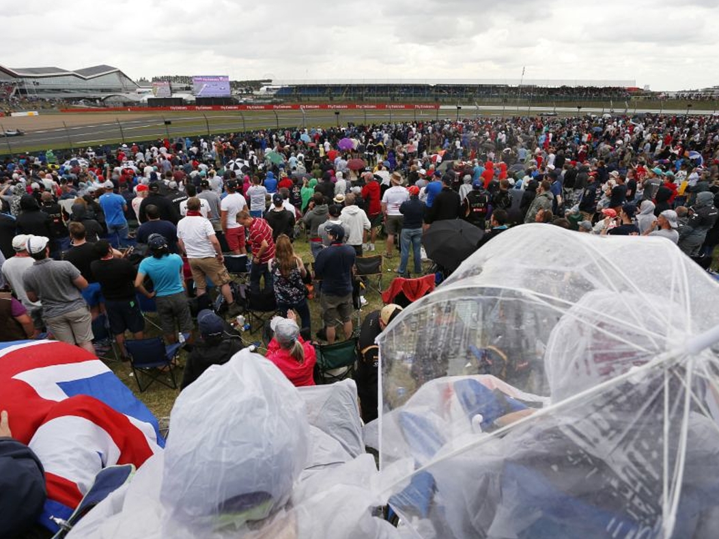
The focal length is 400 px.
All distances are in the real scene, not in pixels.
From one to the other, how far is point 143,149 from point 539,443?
2494cm

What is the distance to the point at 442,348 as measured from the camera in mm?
1684

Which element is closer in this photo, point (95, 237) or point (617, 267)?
point (617, 267)

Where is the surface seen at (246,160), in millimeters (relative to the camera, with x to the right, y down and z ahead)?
(-5001, -4812, 17845)

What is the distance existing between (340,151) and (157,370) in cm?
1586

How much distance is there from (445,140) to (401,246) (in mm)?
19204

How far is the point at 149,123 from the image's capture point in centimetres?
4193

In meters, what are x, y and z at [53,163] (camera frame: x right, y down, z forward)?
(-14.94, -5.19, 19.81)

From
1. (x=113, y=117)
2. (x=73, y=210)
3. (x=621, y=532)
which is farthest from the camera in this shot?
(x=113, y=117)

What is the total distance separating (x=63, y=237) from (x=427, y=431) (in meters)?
9.09

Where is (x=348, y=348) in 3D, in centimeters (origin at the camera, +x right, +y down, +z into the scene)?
(-12, 88, 452)

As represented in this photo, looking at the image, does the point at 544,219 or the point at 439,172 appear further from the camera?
the point at 439,172

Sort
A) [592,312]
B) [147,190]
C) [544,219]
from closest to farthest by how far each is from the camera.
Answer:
1. [592,312]
2. [544,219]
3. [147,190]

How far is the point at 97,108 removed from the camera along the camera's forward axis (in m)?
62.1

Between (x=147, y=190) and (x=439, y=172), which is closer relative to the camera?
(x=147, y=190)

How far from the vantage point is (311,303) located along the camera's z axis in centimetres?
731

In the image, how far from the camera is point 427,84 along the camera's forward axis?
79333 mm

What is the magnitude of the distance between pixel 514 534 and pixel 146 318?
22.4ft

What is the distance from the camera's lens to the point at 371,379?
3798mm

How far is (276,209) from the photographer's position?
773 cm

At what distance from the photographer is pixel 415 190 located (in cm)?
838

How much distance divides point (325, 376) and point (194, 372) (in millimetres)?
1549

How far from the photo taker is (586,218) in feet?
35.1
